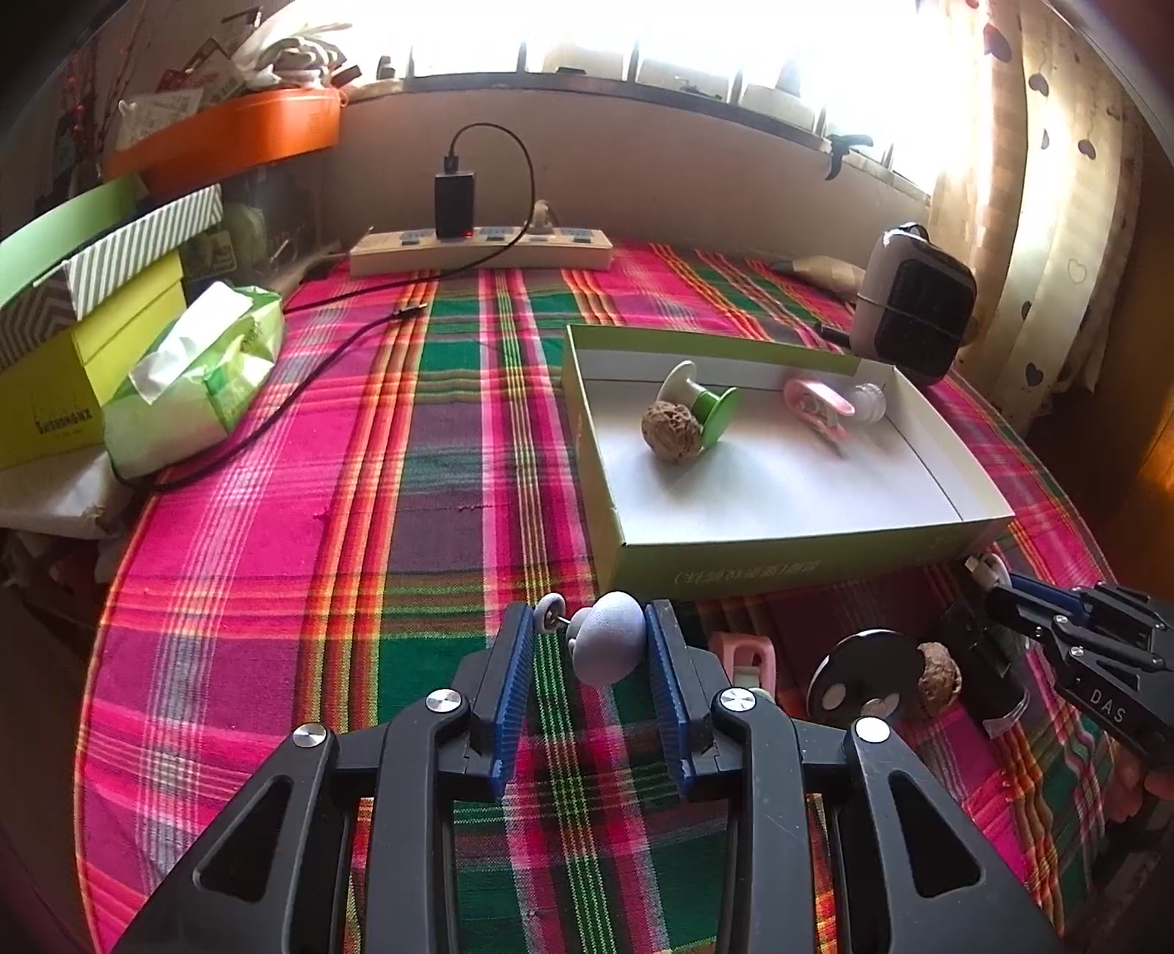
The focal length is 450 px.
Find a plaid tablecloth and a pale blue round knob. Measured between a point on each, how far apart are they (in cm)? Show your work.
Plaid tablecloth: pixel (309, 588), depth ≈ 14.4 cm
Pale blue round knob: pixel (607, 637), depth ≈ 10.7 cm
Gap across the image ≈ 10.9 cm
Depth gap = 14.4 − 10.7 = 3.7 cm
Total distance = √(gap across the image² + depth gap²) = √(10.9² + 3.7²) = 11.5 cm
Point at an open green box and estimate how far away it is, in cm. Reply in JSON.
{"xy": [778, 566], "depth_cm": 14.8}
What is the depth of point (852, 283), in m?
0.462
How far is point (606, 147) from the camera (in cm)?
43.8
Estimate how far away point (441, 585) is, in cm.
15.5
